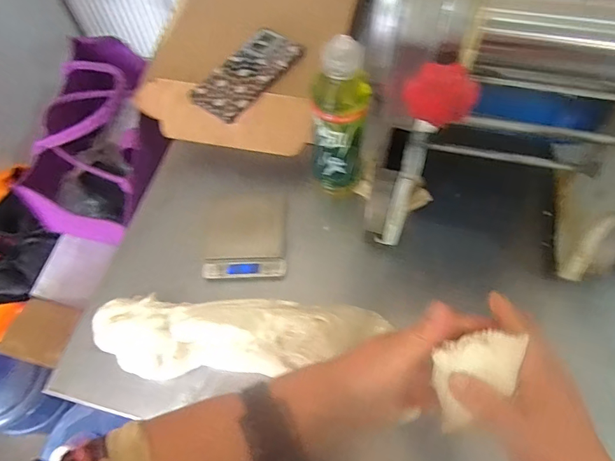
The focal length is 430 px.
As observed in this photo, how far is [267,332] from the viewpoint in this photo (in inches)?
18.45

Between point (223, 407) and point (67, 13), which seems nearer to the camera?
point (223, 407)

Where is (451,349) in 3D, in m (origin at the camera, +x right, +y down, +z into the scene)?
(0.106, 0.087, 0.314)

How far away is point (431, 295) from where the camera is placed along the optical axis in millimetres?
580

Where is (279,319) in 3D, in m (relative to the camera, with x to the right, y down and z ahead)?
(-0.030, 0.099, 0.472)

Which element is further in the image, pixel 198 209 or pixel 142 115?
pixel 142 115

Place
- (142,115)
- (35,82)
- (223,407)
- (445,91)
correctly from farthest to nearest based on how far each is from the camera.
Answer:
(35,82)
(142,115)
(223,407)
(445,91)

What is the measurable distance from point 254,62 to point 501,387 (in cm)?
51.0

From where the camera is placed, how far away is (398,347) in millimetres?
317

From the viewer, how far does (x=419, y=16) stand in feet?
0.91

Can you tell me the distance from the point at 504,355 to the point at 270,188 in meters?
0.39

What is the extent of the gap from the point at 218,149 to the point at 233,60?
129 millimetres

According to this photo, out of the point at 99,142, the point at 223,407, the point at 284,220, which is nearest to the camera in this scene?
the point at 223,407

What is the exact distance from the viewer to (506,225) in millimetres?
602

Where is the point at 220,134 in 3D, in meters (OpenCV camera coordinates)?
(-0.123, -0.135, 0.605)

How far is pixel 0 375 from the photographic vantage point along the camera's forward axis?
3.011 ft

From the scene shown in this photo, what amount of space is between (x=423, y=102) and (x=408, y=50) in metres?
0.04

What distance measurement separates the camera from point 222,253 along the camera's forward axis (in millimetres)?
566

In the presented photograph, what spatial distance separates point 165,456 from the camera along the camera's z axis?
0.29m

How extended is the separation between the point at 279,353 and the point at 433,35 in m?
0.34

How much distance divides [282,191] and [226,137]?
0.11 meters

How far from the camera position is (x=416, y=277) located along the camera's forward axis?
1.935ft
